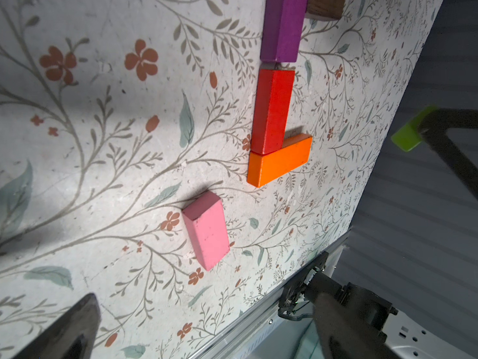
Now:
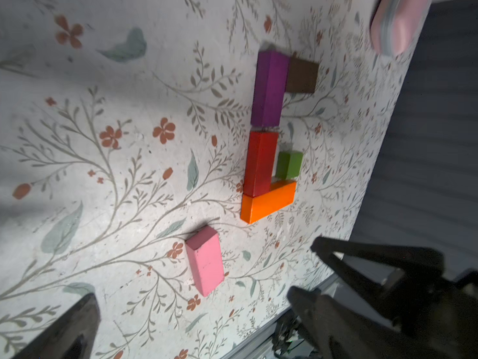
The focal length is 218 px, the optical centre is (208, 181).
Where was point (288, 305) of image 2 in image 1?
[295, 269]
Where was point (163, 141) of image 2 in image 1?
[142, 77]
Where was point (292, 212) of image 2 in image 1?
[304, 174]
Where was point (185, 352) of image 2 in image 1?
[189, 325]
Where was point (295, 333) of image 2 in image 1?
[301, 296]
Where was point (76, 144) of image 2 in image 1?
[2, 73]
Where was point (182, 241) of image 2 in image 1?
[178, 210]
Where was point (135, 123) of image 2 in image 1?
[95, 46]
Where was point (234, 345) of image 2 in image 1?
[241, 312]
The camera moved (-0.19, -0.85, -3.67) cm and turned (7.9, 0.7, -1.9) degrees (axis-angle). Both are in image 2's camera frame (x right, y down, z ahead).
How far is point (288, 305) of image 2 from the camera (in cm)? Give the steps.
In image 1: (295, 269)
Lens distortion: small, but non-square pixels can throw off triangulation
Depth ≈ 42.1 cm
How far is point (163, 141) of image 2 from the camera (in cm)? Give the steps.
In image 1: (142, 77)
Lens distortion: small, but non-square pixels can throw off triangulation
Depth ≈ 15.1 cm
